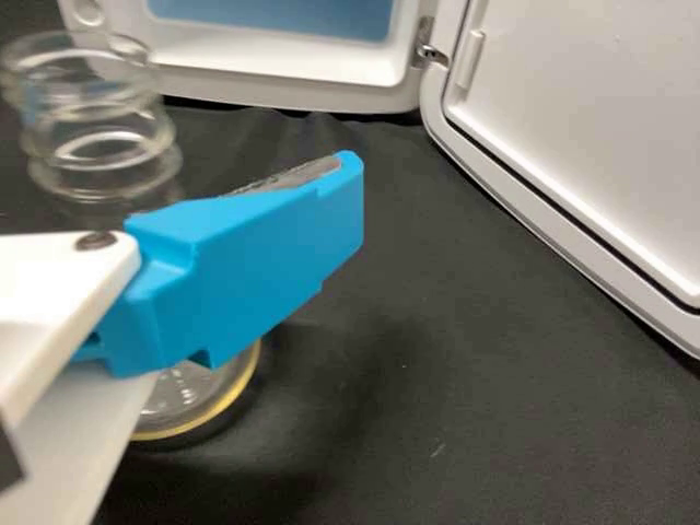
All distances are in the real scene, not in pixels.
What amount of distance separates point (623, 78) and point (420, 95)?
0.526 feet

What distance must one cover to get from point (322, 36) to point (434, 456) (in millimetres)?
362

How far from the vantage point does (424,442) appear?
198 mm

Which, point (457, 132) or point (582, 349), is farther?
point (457, 132)

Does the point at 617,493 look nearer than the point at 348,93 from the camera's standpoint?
Yes

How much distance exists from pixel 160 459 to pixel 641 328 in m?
0.239

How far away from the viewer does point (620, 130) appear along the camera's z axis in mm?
236

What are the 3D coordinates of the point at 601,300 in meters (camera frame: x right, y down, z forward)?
(0.140, 0.020, 0.263)

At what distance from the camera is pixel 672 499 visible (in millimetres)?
192

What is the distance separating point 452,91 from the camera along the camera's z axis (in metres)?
0.327

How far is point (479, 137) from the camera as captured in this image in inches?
12.34

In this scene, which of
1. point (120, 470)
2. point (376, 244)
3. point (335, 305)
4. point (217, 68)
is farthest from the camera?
point (217, 68)

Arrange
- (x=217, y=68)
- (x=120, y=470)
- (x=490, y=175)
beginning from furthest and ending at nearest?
(x=217, y=68) > (x=490, y=175) > (x=120, y=470)

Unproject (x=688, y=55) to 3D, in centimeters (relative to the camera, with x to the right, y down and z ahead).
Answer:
(14.4, -8.8, 20.2)

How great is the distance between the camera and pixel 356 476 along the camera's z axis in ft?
0.609

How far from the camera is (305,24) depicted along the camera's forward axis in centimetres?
42.2

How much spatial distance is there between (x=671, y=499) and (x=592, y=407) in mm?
43

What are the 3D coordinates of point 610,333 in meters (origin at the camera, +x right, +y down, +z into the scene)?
(0.137, 0.036, 0.249)

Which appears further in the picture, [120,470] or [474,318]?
[474,318]

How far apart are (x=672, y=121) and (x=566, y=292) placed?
9.7cm

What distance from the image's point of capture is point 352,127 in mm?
373

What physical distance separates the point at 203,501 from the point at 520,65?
0.900 feet

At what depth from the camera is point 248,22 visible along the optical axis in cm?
41.5
